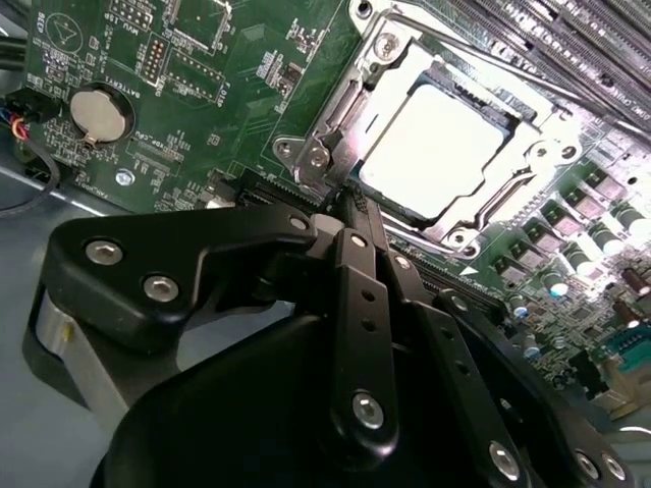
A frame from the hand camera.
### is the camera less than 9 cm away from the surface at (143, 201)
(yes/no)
no

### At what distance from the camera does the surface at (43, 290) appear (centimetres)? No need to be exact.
7

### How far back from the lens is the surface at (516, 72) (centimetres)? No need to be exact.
14

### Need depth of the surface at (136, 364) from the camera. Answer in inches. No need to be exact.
3

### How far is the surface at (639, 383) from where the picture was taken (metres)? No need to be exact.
0.21

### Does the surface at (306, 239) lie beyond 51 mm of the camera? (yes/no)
yes

